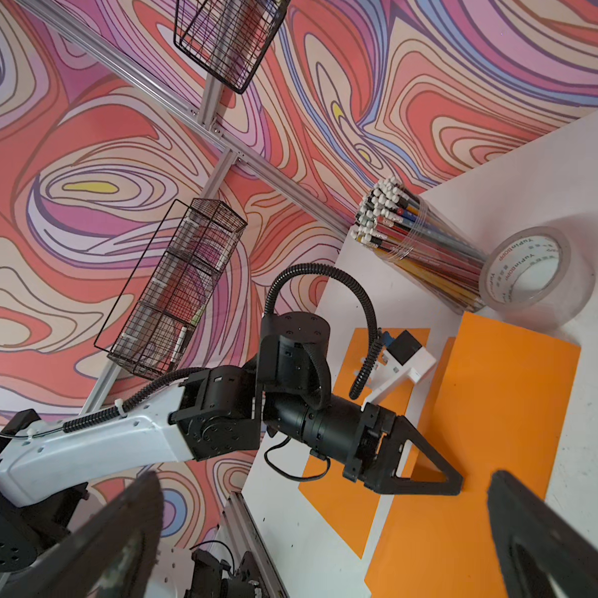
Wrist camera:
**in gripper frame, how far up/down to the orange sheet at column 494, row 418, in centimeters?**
Move the gripper 15.0 centimeters down.

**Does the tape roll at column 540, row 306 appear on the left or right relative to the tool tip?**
Right for the tape roll at column 540, row 306.

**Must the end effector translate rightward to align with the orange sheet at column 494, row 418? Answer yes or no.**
Yes.

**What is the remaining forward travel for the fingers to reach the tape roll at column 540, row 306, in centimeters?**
About 23.3 centimeters.

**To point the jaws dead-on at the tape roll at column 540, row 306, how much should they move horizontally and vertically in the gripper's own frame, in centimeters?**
Move 20.7 centimeters right and 6.7 centimeters down.

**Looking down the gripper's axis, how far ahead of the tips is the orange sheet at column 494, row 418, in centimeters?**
I'd say 17.6 centimeters.

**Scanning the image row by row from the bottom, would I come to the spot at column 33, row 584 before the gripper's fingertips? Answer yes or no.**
Yes.

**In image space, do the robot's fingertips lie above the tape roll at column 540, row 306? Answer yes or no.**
No.

